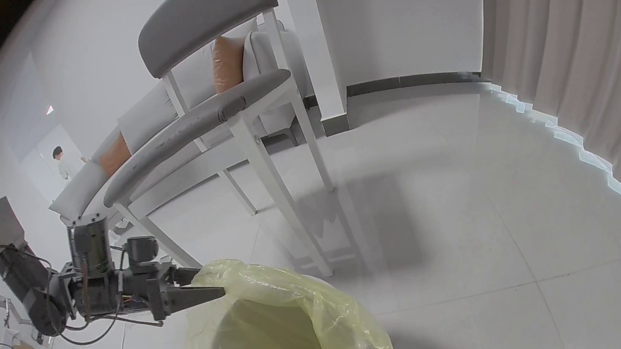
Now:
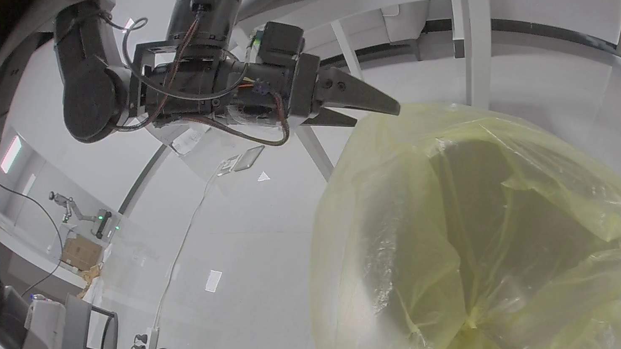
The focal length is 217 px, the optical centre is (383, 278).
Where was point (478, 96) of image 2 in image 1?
[291, 223]
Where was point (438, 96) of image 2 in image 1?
[306, 186]
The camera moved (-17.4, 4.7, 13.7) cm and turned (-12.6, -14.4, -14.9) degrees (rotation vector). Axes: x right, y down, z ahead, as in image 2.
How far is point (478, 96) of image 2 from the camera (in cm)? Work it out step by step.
In image 1: (291, 223)
Lens distortion: too large to triangulate
Depth: about 24.6 cm
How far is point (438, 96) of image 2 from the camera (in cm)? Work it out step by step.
In image 1: (306, 186)
Lens distortion: too large to triangulate
Depth: about 60.0 cm
